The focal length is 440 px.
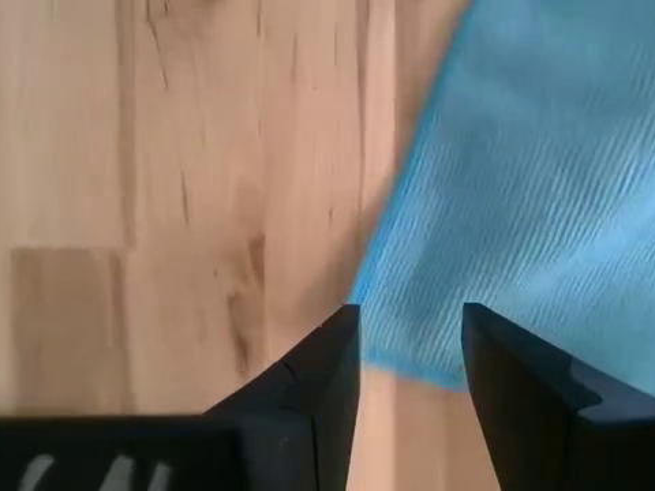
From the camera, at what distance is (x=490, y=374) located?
3.22 inches

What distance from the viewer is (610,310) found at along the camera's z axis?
140 millimetres

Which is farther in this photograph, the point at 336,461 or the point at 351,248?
the point at 351,248

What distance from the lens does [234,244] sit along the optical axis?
0.501 feet

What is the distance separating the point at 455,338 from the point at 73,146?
14.5cm

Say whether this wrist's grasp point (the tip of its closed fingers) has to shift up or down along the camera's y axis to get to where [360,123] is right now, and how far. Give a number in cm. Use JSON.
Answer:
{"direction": "up", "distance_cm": 5.9}

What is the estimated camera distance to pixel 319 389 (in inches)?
2.54

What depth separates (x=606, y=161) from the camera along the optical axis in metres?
0.135

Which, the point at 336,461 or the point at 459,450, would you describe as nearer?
the point at 336,461

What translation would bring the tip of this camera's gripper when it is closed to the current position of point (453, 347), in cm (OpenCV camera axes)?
(2.1, 1.6, 3.8)

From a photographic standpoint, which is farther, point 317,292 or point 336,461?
point 317,292

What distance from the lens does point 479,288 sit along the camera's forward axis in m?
0.143

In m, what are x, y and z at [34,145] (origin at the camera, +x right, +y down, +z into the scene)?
(-0.098, -0.034, 0.159)

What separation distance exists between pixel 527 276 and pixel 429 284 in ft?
0.107

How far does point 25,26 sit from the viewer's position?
15.8 centimetres

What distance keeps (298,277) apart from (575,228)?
9.3cm

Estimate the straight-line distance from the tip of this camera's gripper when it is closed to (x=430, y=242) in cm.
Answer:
4.5

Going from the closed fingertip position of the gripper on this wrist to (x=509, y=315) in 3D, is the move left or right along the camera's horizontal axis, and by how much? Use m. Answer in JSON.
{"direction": "right", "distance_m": 0.039}

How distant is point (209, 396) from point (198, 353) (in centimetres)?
1.5

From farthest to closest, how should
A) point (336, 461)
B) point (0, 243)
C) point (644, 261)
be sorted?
point (0, 243)
point (644, 261)
point (336, 461)

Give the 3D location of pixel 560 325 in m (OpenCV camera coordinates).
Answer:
(0.079, 0.027, 0.142)

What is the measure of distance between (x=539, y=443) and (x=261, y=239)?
0.108 metres

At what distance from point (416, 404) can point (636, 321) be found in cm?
8.0

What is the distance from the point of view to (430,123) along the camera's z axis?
14.5cm

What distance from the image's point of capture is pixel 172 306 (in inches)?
6.11

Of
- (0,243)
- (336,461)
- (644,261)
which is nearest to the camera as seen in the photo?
(336,461)

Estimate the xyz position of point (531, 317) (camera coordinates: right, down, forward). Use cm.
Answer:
(6.9, 2.4, 14.2)
